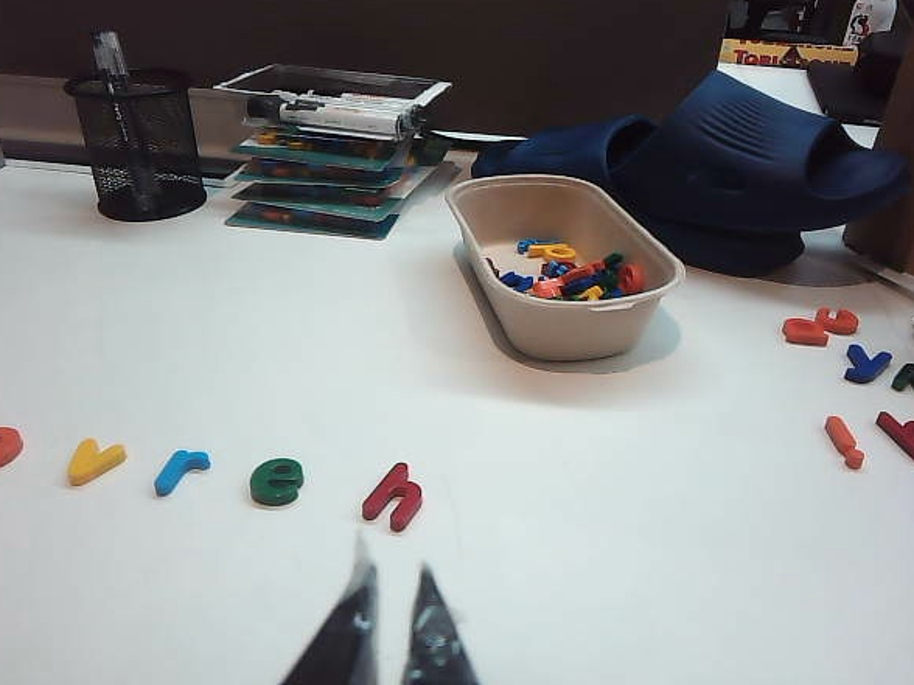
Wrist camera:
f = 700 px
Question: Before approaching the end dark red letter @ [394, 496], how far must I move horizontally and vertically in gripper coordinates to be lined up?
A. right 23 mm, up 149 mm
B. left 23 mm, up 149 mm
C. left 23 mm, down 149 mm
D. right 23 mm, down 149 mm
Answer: C. left 23 mm, down 149 mm

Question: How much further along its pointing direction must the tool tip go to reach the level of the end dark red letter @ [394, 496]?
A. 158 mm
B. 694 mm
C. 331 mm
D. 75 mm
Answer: A. 158 mm

